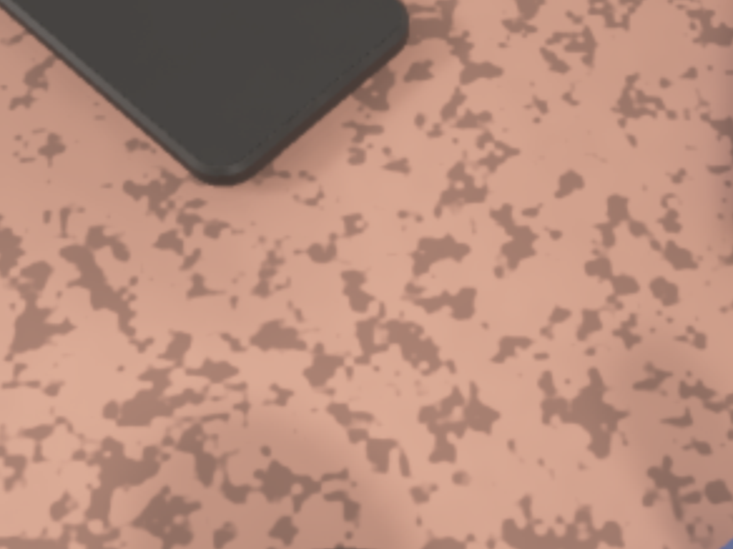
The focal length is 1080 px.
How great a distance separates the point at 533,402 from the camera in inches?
9.43

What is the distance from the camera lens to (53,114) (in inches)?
10.98

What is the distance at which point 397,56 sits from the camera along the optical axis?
28.4cm

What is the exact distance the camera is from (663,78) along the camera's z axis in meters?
0.278

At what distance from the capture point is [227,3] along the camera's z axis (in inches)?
11.14

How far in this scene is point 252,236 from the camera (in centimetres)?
26.1
